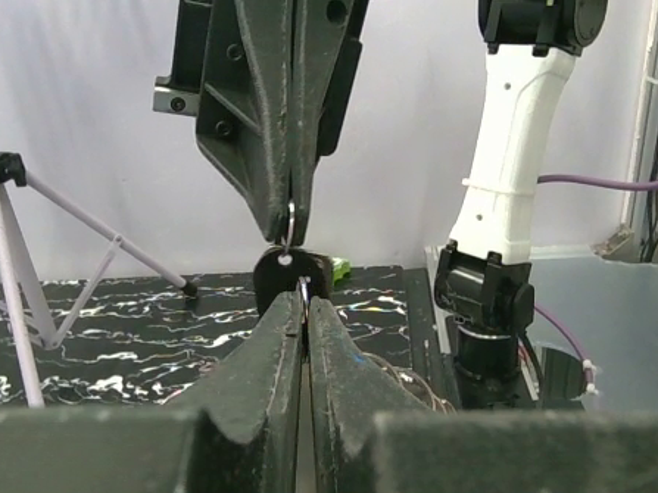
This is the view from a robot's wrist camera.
**I'd like the distance from the camera to the surface at column 523, row 290. Reply in plain English.**
Approximately 0.546 m.

**Depth reading at the surface at column 545, row 298? Reply in plain English.**
It's 0.755 m away.

**Measure how far the surface at column 105, row 302 and the surface at column 399, row 262 are from each other. Reply in plain English.**
I'd say 0.444 m.

**How far from the camera would you say the surface at column 399, row 262 is? Reply in plain English.**
0.894 m or so.

**From the camera, how far is the surface at column 224, row 376? Reply in plain English.**
Around 0.090 m.

**Depth reading at the surface at column 105, row 302? Reply in plain English.**
Approximately 0.835 m.

**Estimate the camera's range to the surface at column 21, row 100. Reply in plain English.**
Estimated at 0.811 m.

**Check: the surface at column 21, row 218 nearer than 1.6 m to camera? (Y/N)**
Y.

